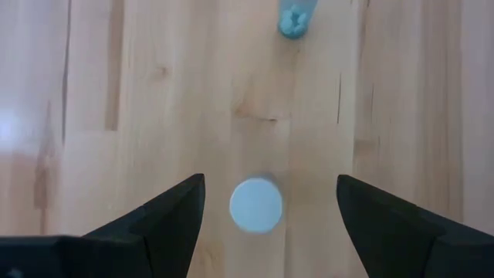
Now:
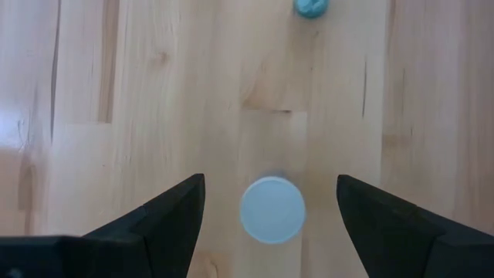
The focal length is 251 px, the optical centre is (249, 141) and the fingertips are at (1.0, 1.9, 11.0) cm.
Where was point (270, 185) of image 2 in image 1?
[253, 185]
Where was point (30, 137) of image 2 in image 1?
[44, 142]
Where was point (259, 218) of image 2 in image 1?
[245, 213]
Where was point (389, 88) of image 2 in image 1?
[360, 100]
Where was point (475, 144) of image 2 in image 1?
[430, 148]
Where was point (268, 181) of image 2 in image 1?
[252, 182]
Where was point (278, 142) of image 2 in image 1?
[264, 147]
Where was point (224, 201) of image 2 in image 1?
[217, 199]
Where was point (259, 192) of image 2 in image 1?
[244, 192]
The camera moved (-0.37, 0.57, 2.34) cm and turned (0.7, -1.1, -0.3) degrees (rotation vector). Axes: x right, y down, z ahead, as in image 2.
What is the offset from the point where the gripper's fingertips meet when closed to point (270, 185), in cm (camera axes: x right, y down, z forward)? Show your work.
In image 1: (253, 185)
Lens distortion: small
With the camera's turn undone = (253, 185) rotated by (-0.7, 1.1, 0.3) degrees = (258, 188)
Parallax in x = 258 − 270 = -12 px
Pixels from centre = 258 − 249 = 9 px
Depth = (focal length × move right − pixels from centre × move ahead) / parallax = (251 × (-0.37) − 9 × 2.34) / (-12) = (-92.87 − 21.06) / (-12) = -113.93 / (-12) = 9.5 cm
Right of the camera = (x − centre x) × depth / focal length = (270 − 249) × 9.5 / 251 = 0.8 cm
Down from the camera = (y − centre y) × depth / focal length = (185 − 141) × 9.5 / 251 = 1.7 cm
Offset = (right, down, depth) − fingertips = (0.8, 1.7, 9.5) − (1.0, 1.9, 11.0) = (-0.2, -0.2, -1.5) cm
Is that point where the fingertips would close? yes
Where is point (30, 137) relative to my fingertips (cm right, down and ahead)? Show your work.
In image 1: (44, 142)
Lens distortion: small
With the camera's turn undone = (44, 142) rotated by (-0.7, 1.1, 0.3) degrees = (52, 144)
Parallax in x = 52 − 30 = 22 px
Pixels from centre = 52 − 249 = -197 px
Depth = (focal length × move right − pixels from centre × move ahead) / parallax = (251 × (-0.37) − (-197) × 2.34) / 22 = (-92.87 − (-460.98)) / 22 = 368.11 / 22 = 16.7 cm
Right of the camera ≈ -14.8 cm
Down from the camera ≈ -0.3 cm
Offset = (right, down, depth) − fingertips = (-14.8, -0.3, 16.7) − (1.0, 1.9, 11.0) = (-15.8, -2.2, 5.7) cm
Is that point where the fingertips would close? no
